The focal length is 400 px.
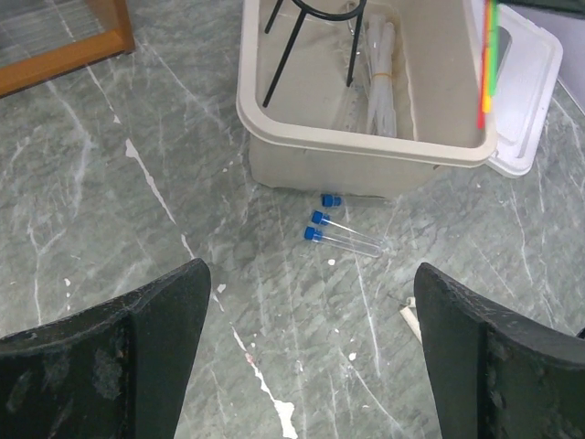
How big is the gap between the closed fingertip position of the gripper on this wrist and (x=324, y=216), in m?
0.27

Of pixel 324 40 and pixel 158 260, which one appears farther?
pixel 324 40

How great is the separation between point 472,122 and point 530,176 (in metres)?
0.23

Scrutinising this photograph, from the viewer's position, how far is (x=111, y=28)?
1.392ft

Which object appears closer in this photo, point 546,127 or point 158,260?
point 158,260

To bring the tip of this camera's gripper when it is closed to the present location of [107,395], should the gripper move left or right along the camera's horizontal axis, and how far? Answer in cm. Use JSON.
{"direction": "left", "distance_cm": 4.5}

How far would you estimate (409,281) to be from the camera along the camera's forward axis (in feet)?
1.37

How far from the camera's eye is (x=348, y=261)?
0.41 meters

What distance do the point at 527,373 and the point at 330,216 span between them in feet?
1.19

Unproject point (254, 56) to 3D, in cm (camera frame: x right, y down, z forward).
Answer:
(-2.7, -12.0, 29.4)

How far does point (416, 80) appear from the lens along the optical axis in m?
0.45

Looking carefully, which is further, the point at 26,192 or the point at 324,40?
the point at 324,40

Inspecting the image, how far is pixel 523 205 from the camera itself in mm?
483

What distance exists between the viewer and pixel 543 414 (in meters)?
0.06

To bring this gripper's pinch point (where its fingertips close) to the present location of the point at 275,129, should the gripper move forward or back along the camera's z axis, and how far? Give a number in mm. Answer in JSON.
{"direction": "forward", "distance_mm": 128}

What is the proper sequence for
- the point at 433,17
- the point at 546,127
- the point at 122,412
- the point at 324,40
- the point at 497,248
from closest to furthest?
the point at 122,412 → the point at 433,17 → the point at 497,248 → the point at 324,40 → the point at 546,127

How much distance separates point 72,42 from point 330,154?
30.9 centimetres

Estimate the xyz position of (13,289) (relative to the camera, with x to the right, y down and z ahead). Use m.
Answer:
(-0.231, 0.058, 0.345)

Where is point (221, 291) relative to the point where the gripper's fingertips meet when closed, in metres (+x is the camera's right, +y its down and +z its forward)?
(-0.073, 0.049, 0.228)

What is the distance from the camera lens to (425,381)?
0.39m

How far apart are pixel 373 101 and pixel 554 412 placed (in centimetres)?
40.9

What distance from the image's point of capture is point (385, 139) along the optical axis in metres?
0.29

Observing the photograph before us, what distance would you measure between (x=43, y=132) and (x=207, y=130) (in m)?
0.15

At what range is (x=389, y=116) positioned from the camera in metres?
0.42

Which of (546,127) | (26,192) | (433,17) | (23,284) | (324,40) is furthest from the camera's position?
(546,127)

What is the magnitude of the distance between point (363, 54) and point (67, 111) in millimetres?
327

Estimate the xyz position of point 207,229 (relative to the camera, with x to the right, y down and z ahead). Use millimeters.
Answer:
(-82, 9, 394)
